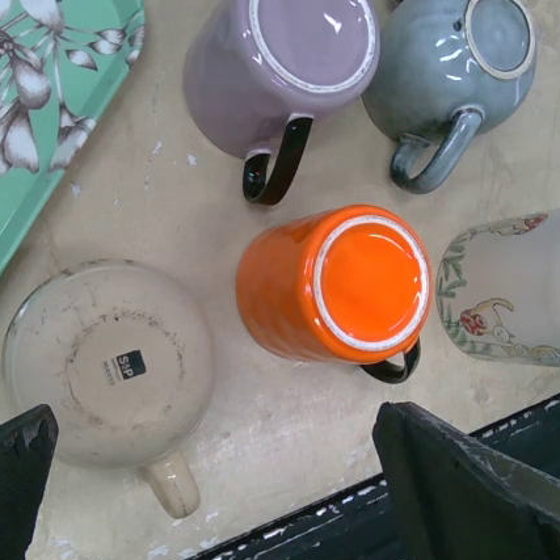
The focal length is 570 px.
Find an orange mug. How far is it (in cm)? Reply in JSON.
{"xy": [336, 268], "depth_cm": 28.3}
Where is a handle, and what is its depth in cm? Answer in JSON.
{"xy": [428, 180], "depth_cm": 34.5}
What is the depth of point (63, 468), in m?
0.312
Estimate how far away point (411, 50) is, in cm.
32.6
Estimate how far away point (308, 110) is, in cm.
28.1
